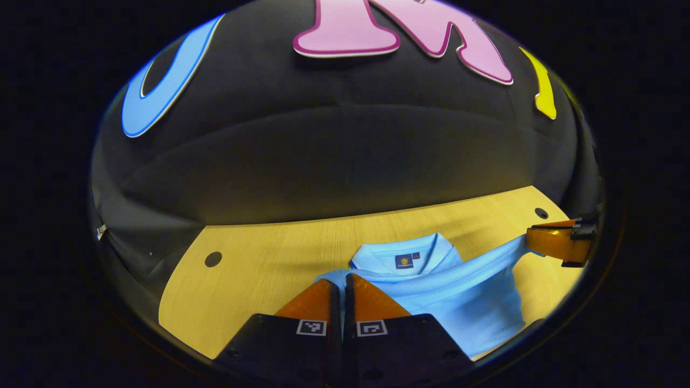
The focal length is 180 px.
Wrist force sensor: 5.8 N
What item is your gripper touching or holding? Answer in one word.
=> Shirt
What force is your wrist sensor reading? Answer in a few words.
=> 5.8 N
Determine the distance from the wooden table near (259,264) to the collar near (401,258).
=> About 25.5 cm
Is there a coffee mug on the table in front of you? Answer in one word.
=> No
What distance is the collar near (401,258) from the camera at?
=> About 26.0 cm
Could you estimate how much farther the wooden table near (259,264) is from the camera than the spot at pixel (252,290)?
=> About 5.3 cm
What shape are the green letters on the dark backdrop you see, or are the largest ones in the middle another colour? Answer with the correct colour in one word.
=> Pink
